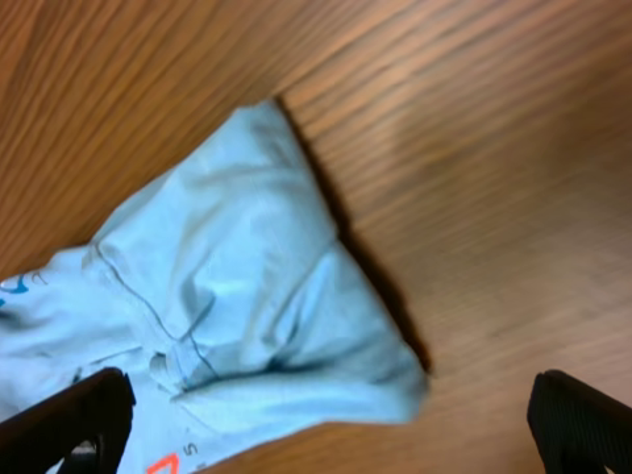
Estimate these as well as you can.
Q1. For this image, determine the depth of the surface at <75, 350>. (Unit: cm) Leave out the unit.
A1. 34.0

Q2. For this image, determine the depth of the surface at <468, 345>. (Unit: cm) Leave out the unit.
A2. 23.1

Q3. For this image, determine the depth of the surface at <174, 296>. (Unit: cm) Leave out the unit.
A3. 25.2

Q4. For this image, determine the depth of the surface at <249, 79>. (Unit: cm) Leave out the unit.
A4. 22.0

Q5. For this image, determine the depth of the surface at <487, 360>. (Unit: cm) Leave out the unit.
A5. 23.0

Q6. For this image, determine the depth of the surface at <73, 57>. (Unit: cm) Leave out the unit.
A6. 25.6

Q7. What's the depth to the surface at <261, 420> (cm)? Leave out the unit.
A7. 26.4

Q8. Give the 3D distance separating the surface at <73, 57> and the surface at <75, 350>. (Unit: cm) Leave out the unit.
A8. 21.8

